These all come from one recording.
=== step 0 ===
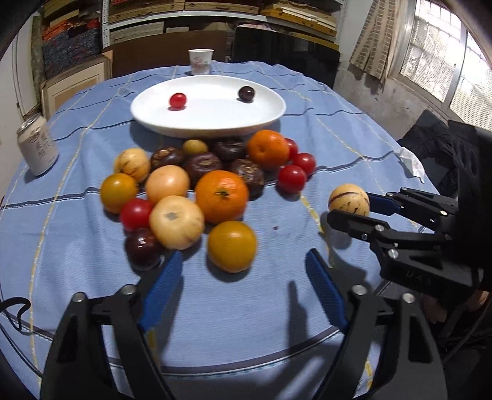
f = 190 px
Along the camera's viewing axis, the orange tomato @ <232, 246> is 12 cm out.
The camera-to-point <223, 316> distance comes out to 12 cm.
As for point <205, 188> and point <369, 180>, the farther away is point <369, 180>.
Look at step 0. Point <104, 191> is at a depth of 14 cm.
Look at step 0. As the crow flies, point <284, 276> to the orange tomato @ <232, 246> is 5 cm.
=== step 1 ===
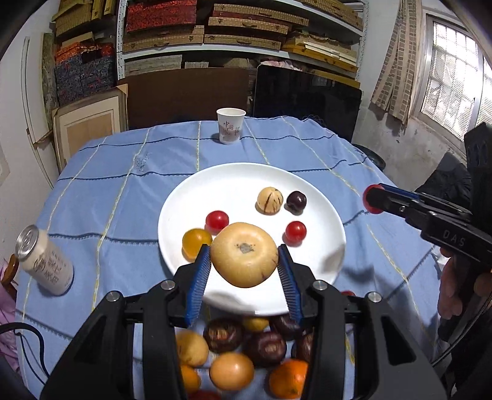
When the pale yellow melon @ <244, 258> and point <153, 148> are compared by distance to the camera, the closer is the pale yellow melon @ <244, 258>.
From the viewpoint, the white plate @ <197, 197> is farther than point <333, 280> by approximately 11 cm.
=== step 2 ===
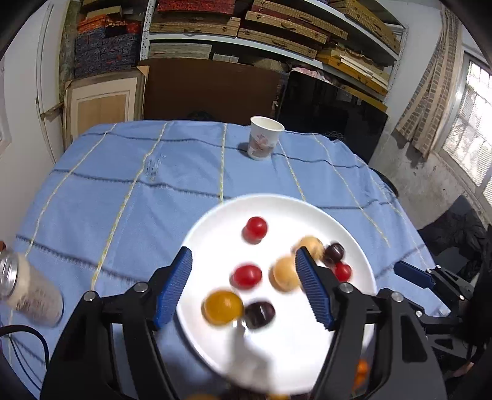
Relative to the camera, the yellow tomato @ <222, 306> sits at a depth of 15 cm.
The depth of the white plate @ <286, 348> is 16 cm.
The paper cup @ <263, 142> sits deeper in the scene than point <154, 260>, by 17 cm.
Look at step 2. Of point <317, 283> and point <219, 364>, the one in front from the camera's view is point <317, 283>.
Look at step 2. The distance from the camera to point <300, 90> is 101 cm.
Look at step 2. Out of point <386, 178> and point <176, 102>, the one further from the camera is point <386, 178>.
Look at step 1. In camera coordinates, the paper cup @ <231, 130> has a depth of 44 cm.
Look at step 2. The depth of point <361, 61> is 95 cm.
